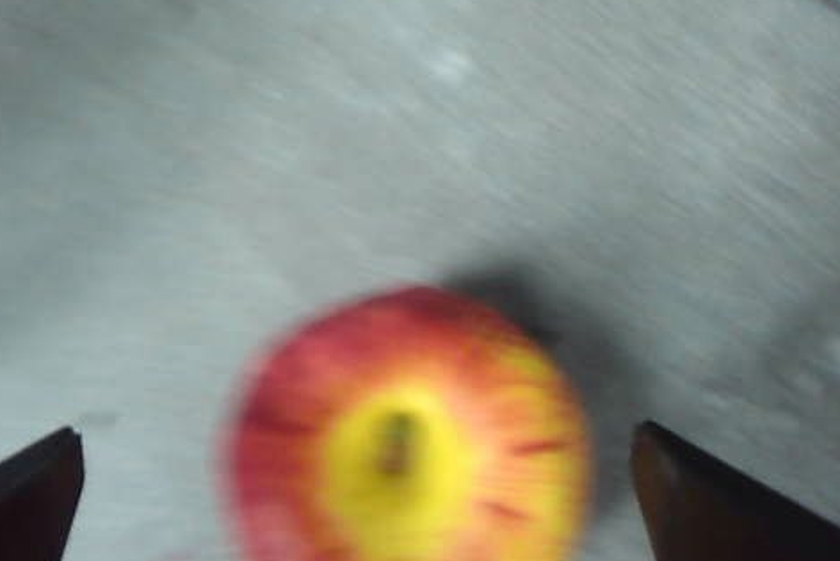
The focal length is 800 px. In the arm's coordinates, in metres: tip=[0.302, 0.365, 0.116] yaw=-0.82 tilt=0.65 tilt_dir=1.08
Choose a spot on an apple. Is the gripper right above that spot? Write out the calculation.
Apple: at (404, 465)
Spot straight below the gripper: (390, 451)
Gap right in the picture ~ 0.003 m
Gap up in the picture ~ -0.003 m
Picture right, in the arm's axes = (cos(yaw), sin(yaw)) = (cos(-0.82), sin(-0.82)) = (0.682, -0.731)
Picture up, in the arm's axes = (-sin(yaw), cos(yaw)) = (0.731, 0.682)
Move = gap right * picture right + gap up * picture up = 0.003 * (0.682, -0.731) + (-0.003) * (0.731, 0.682) = (0.000, -0.004) m
Target = tip + move = (0.302, 0.365) + (0.000, -0.004) = (0.302, 0.361) m
Distance to move = sqrt(0.000**2 + (-0.004)**2) = 0.004 m
Lined up (within 0.02 m)? 0.004 < 0.02, so yes
